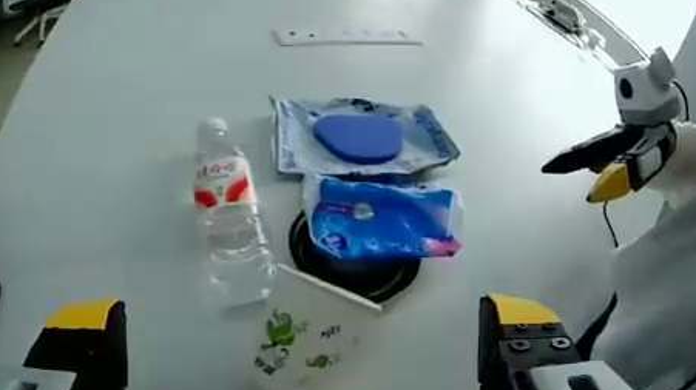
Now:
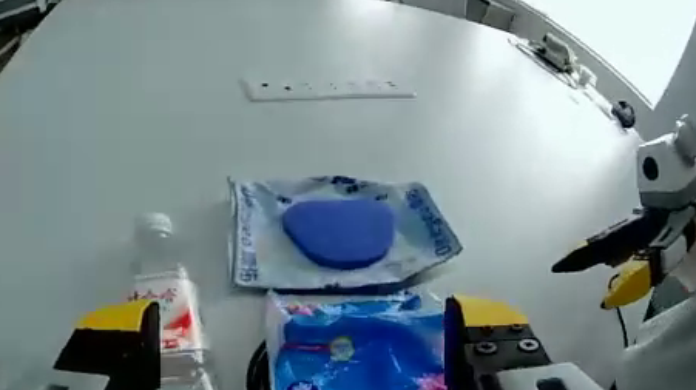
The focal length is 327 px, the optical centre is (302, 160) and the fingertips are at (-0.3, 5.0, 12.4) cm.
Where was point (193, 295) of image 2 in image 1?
[249, 168]
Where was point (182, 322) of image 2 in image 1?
[240, 186]
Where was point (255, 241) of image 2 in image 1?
[292, 142]
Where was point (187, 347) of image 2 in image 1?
[243, 202]
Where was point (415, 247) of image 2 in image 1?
[421, 150]
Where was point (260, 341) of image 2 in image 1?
[298, 212]
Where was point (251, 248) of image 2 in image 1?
[289, 147]
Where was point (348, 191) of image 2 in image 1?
[365, 110]
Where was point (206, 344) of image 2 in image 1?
[258, 203]
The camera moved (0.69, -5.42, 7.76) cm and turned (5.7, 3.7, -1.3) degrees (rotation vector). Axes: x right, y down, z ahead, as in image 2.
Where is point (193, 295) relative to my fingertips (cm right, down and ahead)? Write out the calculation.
In image 1: (249, 168)
Lens distortion: too large to triangulate
Estimated depth ≈ 18.9 cm
Right of the camera ≈ -7.0 cm
Down from the camera ≈ 8.6 cm
Offset = (right, down, depth) - fingertips = (-7.0, 8.6, 18.9) - (-0.3, 5.0, 12.4) = (-6.7, 3.6, 6.5) cm
Is that point where the fingertips would close? no
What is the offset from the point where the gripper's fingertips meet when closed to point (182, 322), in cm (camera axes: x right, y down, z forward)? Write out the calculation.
In image 1: (240, 186)
Lens distortion: too large to triangulate
Estimated depth ≈ 16.6 cm
Right of the camera ≈ -7.1 cm
Down from the camera ≈ 9.6 cm
Offset = (right, down, depth) - fingertips = (-7.1, 9.6, 16.6) - (-0.3, 5.0, 12.4) = (-6.8, 4.6, 4.2) cm
Is that point where the fingertips would close? no
